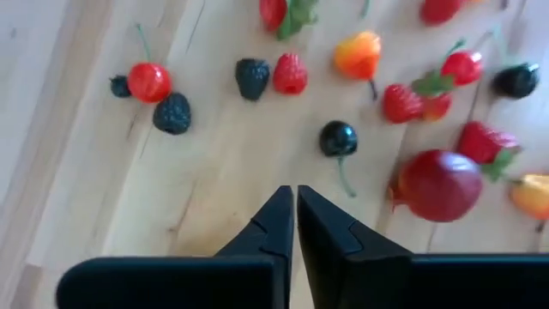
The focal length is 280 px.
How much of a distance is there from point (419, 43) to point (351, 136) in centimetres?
9.3

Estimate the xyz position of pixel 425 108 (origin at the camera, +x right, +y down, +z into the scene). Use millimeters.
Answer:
(106, -31, 193)

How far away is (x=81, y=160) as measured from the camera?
187 mm

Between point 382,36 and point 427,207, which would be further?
point 382,36

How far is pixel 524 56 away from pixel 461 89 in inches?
2.24

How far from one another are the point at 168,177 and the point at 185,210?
0.085 ft

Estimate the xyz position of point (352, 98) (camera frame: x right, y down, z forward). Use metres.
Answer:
(0.057, -0.040, 0.201)

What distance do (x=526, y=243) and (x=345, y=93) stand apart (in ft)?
0.596

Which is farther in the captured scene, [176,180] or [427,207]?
[176,180]

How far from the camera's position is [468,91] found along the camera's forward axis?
208 millimetres

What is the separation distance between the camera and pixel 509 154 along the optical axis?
182 millimetres

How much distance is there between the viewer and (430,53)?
20.5 cm

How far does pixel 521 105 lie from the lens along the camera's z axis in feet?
0.693

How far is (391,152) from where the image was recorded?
0.668ft

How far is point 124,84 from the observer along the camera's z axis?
0.181 metres

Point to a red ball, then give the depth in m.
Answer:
(439, 184), 0.168 m

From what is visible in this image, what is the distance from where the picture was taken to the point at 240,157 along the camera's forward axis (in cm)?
19.5
